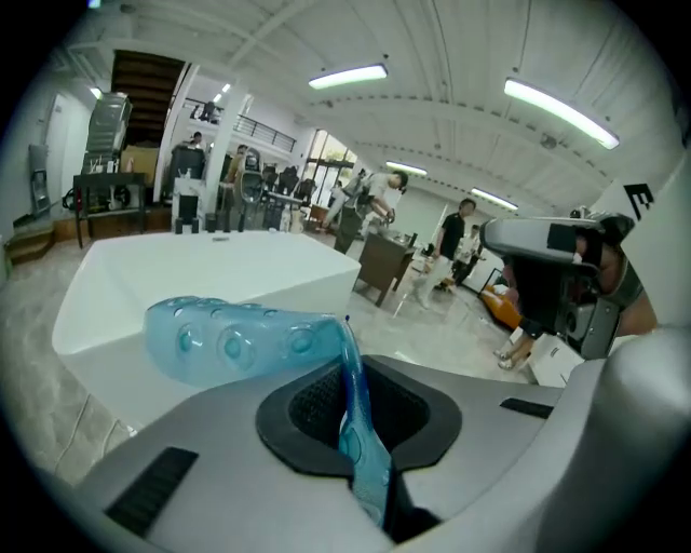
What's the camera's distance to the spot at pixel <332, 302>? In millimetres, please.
Approximately 1035 millimetres.
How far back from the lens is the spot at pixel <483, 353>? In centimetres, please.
161.6 centimetres from the camera.
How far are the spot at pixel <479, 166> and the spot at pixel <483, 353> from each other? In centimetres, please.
The distance is about 359.5 centimetres.
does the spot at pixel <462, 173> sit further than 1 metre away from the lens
yes
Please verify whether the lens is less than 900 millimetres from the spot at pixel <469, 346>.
no
